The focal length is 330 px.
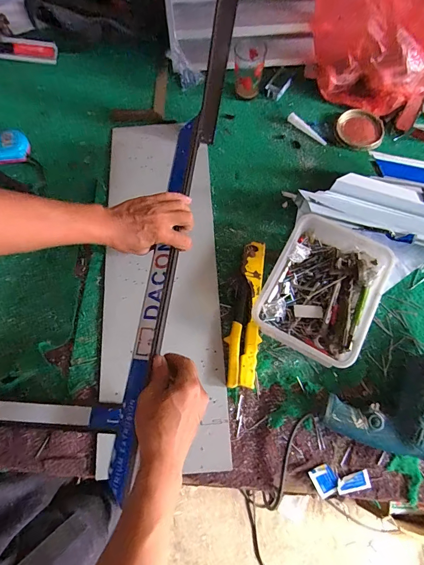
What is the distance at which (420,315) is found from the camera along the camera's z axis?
565 mm

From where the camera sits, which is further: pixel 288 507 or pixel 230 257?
pixel 288 507

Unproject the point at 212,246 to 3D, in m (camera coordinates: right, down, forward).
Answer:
(0.000, -0.066, 0.602)

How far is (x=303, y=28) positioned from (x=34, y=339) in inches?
32.27

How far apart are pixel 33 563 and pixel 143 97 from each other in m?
0.846

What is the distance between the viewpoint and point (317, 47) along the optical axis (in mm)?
726

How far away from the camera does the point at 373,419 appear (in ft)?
1.550

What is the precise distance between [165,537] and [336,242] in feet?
1.625

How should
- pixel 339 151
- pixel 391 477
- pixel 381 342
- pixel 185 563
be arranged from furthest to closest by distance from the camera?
pixel 185 563 → pixel 339 151 → pixel 381 342 → pixel 391 477

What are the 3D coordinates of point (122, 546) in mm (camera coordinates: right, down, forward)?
(-85, 249, 310)

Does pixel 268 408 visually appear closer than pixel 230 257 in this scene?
Yes

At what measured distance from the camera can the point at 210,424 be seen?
504 mm

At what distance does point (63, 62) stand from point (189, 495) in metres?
1.241

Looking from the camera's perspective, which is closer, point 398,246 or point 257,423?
point 257,423

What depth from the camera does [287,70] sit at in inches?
29.34

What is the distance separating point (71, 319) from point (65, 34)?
2.149ft

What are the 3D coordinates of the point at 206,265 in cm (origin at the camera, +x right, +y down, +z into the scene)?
(-0.9, -3.1, 59.1)

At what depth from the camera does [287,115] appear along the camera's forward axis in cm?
71.4

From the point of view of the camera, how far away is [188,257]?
0.588 meters

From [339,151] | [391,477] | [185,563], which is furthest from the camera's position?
[185,563]

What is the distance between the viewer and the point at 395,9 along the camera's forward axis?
1.987 feet

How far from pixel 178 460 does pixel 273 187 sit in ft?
1.687

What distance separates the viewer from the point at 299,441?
49.9cm
